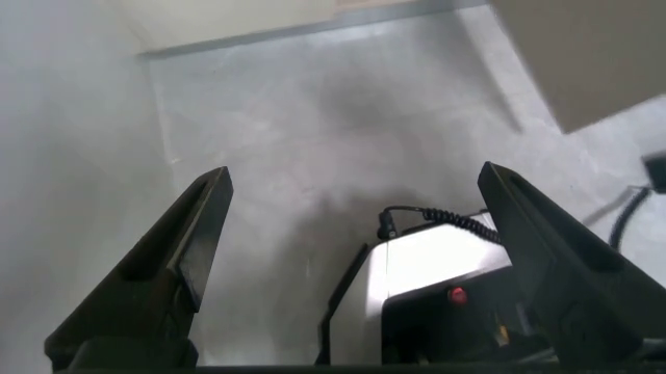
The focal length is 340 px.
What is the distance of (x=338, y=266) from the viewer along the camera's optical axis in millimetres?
759

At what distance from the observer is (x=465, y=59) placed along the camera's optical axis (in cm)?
88.9

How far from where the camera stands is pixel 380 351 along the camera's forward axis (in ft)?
1.635

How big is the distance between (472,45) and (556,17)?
25.7 cm

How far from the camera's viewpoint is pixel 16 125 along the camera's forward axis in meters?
0.328

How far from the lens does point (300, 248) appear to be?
75.5 cm

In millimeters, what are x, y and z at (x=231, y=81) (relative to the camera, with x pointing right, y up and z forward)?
(-239, 259, 802)

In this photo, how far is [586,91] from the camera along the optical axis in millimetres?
660

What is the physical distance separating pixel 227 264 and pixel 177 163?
250 mm

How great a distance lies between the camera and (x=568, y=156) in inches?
34.56

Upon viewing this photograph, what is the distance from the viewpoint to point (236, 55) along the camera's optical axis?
815mm

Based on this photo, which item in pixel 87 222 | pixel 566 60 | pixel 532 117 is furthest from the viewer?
pixel 532 117

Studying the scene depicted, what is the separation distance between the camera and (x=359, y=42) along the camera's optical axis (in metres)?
0.865

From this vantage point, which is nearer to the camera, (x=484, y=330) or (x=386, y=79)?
(x=484, y=330)

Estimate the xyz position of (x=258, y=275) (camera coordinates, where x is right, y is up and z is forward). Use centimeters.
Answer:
(-16.0, -18.4, 73.6)

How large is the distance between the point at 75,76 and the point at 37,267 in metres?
0.261

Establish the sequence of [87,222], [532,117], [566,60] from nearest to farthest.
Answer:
[87,222]
[566,60]
[532,117]

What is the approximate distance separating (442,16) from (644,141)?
64.4 centimetres

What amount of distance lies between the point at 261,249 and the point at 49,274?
1.402 ft

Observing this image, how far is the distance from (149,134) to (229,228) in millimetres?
248

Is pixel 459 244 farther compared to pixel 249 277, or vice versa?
pixel 249 277

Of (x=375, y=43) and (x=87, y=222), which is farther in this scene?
(x=375, y=43)

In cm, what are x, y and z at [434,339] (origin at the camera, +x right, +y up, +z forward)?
(15.5, -22.7, 51.7)
